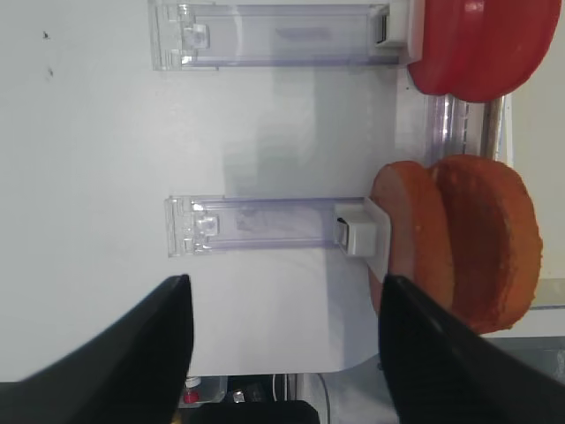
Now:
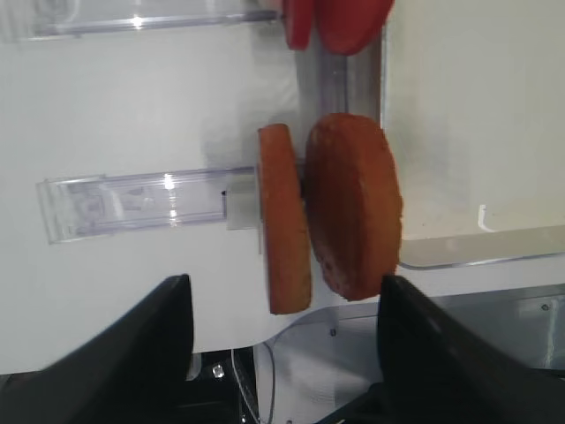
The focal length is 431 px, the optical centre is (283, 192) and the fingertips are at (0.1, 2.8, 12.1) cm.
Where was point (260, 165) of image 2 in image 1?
[408, 198]
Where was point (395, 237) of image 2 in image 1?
[534, 275]
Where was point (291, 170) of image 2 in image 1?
[440, 205]
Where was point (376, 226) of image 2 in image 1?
[518, 264]
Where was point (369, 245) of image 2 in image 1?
[509, 281]
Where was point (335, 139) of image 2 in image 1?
[468, 179]
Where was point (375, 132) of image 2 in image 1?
[514, 176]
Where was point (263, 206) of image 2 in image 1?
[411, 236]
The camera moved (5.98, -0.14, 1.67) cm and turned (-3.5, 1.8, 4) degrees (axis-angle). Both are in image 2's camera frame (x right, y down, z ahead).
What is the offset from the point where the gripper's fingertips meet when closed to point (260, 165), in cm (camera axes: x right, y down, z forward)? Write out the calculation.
Match in image 1: (408, 198)
Lens distortion: small
Without the rotation = (408, 198) rotated by (3.5, -1.8, -4) degrees = (393, 164)
Disparity in x = 393 - 260 = 133 px
Pixels from centre = 393 - 283 = 110 px
Depth = (focal length * move right - pixels from centre * move ahead) / disparity = (431 * 5.98 - 110 * 1.67) / 133 = (2577.38 - 183.7) / 133 = 2393.68 / 133 = 18.0 cm
Right of the camera = (x - centre x) * depth / focal length = (260 - 283) * 18.0 / 431 = -1.0 cm
Down from the camera = (y - centre y) * depth / focal length = (165 - 192) * 18.0 / 431 = -1.1 cm
Offset = (right, down, depth) - fingertips = (-1.0, -1.1, 18.0) - (0.1, 2.8, 12.1) = (-1.1, -3.9, 5.9) cm
Between the fingers? no
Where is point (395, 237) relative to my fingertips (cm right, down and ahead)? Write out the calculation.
Match in image 1: (534, 275)
Lens distortion: small
Without the rotation = (534, 275) rotated by (3.5, -1.8, -4) degrees = (518, 230)
Disparity in x = 518 - 395 = 123 px
Pixels from centre = 518 - 283 = 235 px
Depth = (focal length * move right - pixels from centre * move ahead) / disparity = (431 * 5.98 - 235 * 1.67) / 123 = (2577.38 - 392.45) / 123 = 2184.93 / 123 = 17.8 cm
Right of the camera = (x - centre x) * depth / focal length = (395 - 283) * 17.8 / 431 = 4.6 cm
Down from the camera = (y - centre y) * depth / focal length = (237 - 192) * 17.8 / 431 = 1.9 cm
Offset = (right, down, depth) - fingertips = (4.6, 1.9, 17.8) - (0.1, 2.8, 12.1) = (4.5, -0.9, 5.7) cm
Between the fingers? no
